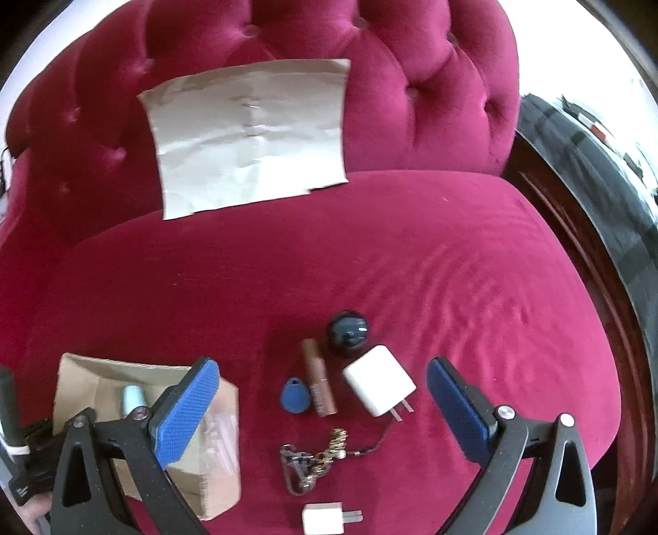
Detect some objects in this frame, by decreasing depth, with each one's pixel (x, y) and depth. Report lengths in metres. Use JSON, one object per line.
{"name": "beige paper sheet", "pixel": [225, 137], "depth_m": 0.332}
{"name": "blue key fob", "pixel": [295, 397], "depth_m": 0.215}
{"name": "black ball", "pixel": [347, 332], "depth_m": 0.212}
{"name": "brown tube", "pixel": [324, 404], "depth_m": 0.201}
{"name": "white power adapter", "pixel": [380, 381], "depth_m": 0.200}
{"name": "light blue bottle", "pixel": [133, 396], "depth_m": 0.187}
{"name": "metal keychain", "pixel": [302, 470], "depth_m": 0.176}

